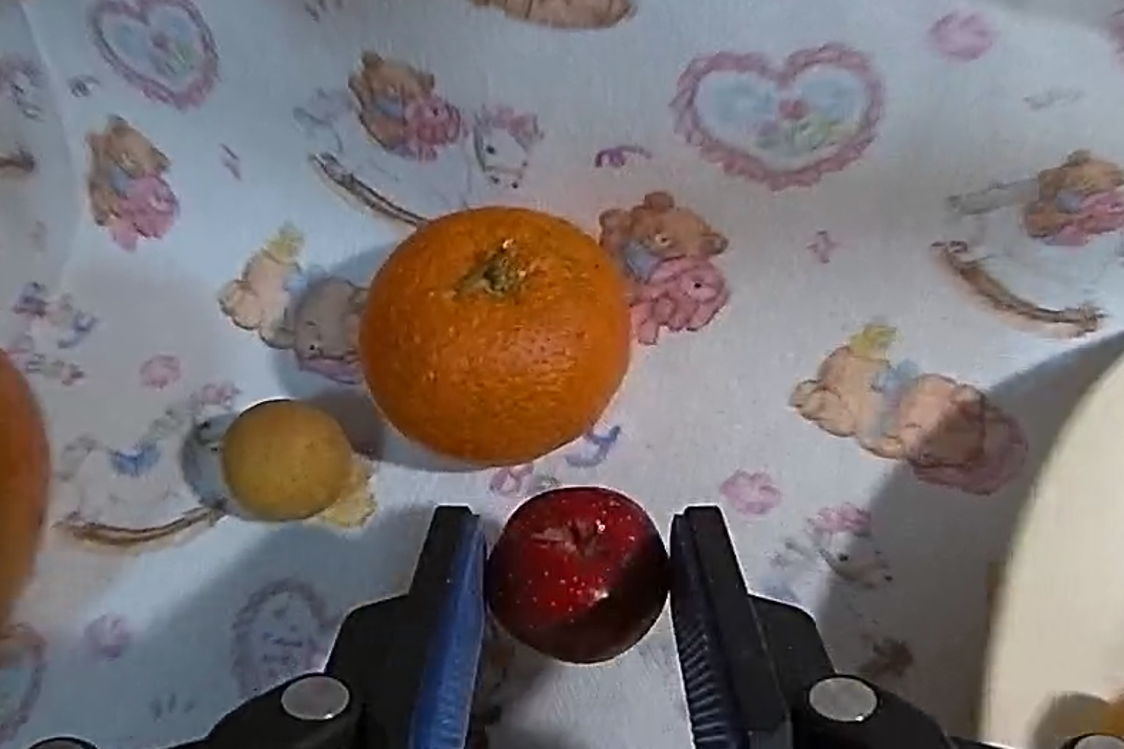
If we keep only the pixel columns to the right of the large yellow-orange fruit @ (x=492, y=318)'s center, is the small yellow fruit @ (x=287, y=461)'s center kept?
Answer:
no
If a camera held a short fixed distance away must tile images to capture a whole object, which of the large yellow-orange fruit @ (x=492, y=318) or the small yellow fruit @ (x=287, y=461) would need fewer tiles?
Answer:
the small yellow fruit
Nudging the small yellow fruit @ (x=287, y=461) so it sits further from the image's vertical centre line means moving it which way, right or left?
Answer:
left
